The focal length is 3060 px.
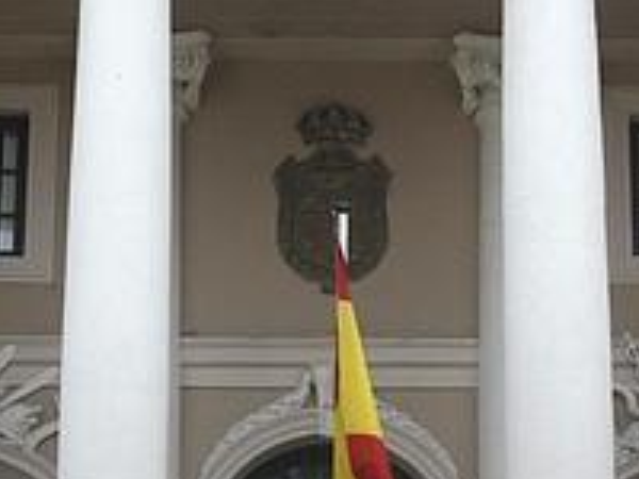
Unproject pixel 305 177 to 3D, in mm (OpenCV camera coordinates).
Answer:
(-122, -530, 26094)

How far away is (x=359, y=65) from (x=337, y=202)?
1.26 m

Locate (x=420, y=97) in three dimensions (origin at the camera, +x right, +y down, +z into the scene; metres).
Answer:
(0.86, -1.22, 26.27)

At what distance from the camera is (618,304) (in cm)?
2562

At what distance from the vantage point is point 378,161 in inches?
1029

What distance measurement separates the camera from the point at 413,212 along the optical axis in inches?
1023

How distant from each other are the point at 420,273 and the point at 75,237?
5.36m

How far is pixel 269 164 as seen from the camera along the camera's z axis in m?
26.1

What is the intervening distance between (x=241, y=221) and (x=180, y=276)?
0.73 meters

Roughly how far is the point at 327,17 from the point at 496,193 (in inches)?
86.3

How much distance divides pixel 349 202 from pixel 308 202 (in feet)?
1.16

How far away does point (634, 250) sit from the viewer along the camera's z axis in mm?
25823

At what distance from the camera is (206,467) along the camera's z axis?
82.8 feet

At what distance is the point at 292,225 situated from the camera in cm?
2600

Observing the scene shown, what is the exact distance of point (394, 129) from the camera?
26201 mm

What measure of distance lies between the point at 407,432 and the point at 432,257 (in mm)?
1565

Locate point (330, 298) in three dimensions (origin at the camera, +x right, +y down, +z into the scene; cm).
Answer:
(9, 50, 2581)

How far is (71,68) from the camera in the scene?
26187 millimetres
